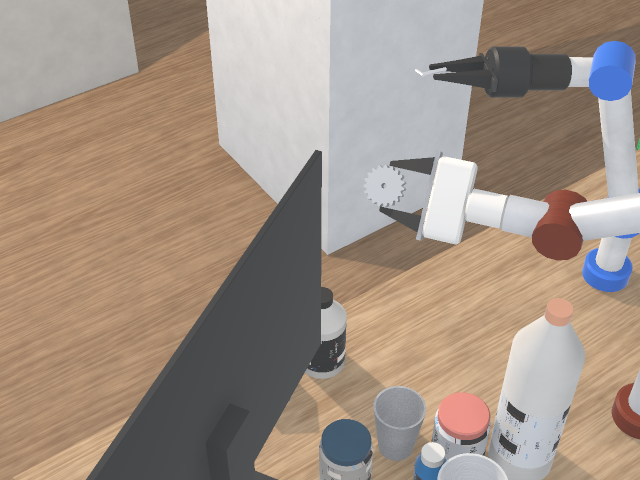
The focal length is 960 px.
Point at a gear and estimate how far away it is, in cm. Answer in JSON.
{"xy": [378, 189], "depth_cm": 125.3}
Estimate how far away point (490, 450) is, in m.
1.31
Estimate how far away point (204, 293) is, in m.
2.50
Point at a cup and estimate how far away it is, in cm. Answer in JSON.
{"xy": [398, 413], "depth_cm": 133.1}
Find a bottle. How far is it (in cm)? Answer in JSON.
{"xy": [429, 462], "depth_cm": 121.8}
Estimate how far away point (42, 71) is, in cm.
298.2
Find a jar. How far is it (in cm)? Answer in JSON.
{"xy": [345, 451], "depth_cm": 120.9}
